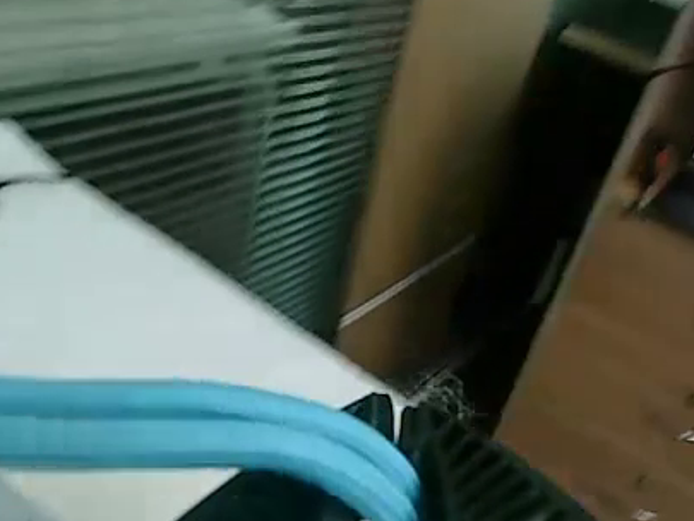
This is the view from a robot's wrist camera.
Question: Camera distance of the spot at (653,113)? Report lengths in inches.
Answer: 47.2 in

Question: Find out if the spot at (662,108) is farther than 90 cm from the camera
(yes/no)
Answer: yes

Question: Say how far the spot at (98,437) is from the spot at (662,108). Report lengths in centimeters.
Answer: 124.8 cm

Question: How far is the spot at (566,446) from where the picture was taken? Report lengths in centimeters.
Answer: 144.2 cm

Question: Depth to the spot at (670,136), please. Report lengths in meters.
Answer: 1.251 m

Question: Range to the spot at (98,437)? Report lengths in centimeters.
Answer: 10.4 cm

